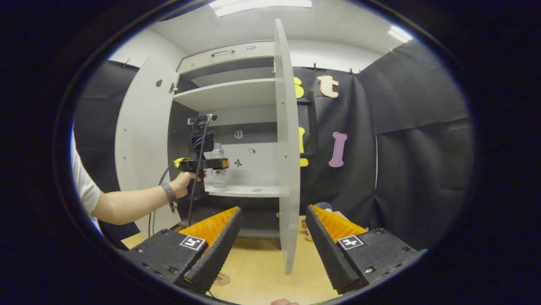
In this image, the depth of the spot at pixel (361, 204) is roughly 961 mm.
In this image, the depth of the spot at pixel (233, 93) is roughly 523 mm.
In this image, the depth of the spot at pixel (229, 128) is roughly 730 mm.
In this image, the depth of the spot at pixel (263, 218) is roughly 657 mm.
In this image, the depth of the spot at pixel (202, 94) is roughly 486 mm.
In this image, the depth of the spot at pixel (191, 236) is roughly 68 mm.
